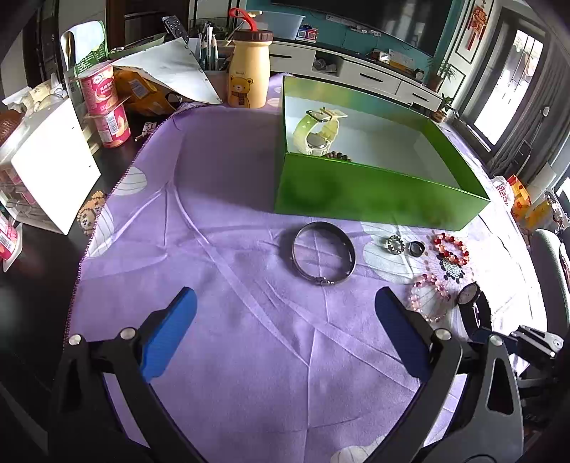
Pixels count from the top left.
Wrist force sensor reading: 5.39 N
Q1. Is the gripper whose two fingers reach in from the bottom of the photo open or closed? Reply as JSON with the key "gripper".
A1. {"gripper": "open"}

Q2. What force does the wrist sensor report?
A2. The wrist sensor reports a force of 5.39 N.

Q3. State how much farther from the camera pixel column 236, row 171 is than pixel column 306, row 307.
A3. by 0.070 m

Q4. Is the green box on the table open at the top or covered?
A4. open at the top

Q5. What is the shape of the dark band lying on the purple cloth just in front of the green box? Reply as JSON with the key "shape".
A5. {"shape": "ring"}

